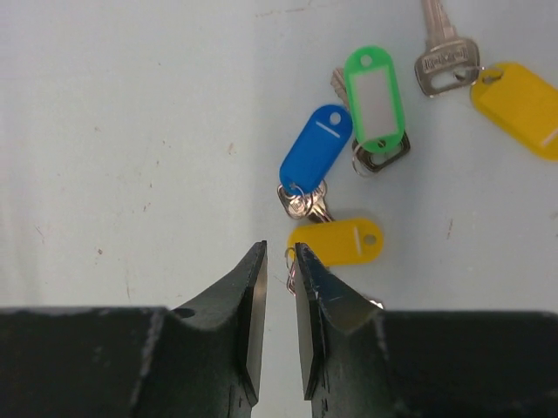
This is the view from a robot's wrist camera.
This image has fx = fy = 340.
> Give me the depth of the blue-tagged key seen at column 316, row 148. Use centimetres. Return JSON.
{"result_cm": 17.0}
> So how far away from us is the table seen at column 131, row 131 in this picture in centimetres? Return JSON.
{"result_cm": 22.1}
> How far are the table seen at column 131, row 131 and the blue-tagged key seen at column 316, row 148 from each other in centimetres? Return JSON.
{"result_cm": 12.8}
> What's the z-distance of point column 264, row 44 from the camera in centimetres? Return JSON.
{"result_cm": 18.0}
> What's the z-distance of point column 369, row 136 from the camera in centimetres? Return JSON.
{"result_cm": 16.0}
> Tell me which of point column 412, row 235 and point column 101, row 185 is more distant from the lens. Return JSON.
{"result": "point column 101, row 185"}
> Which is farther away in this picture, point column 417, row 306 or point column 125, row 192? Return JSON.
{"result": "point column 125, row 192"}
